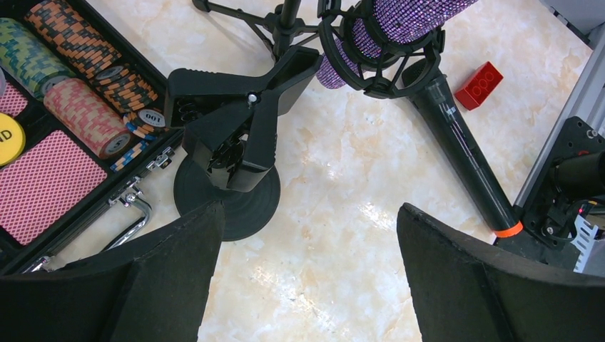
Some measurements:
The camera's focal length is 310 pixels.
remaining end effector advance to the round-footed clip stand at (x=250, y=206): 9.8 centimeters
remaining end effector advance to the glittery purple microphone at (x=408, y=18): 9.6 centimeters
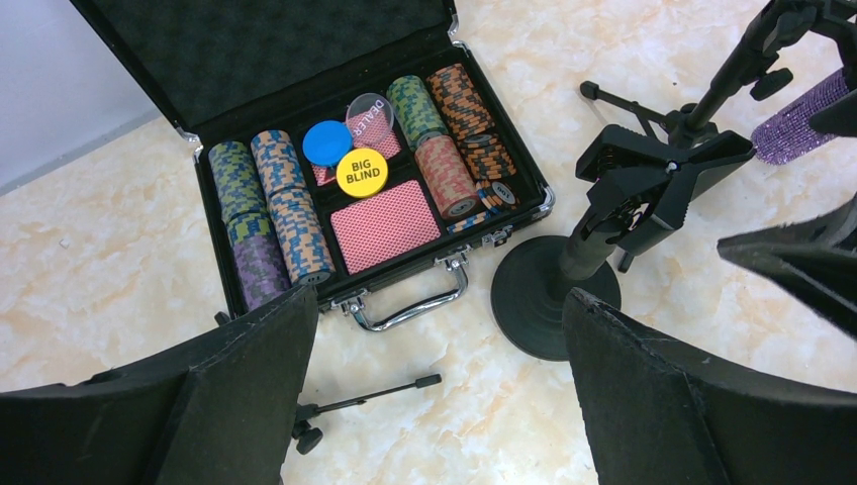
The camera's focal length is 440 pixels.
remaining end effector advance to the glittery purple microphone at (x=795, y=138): 19.2 centimeters
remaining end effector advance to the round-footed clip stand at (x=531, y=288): 13.0 centimeters
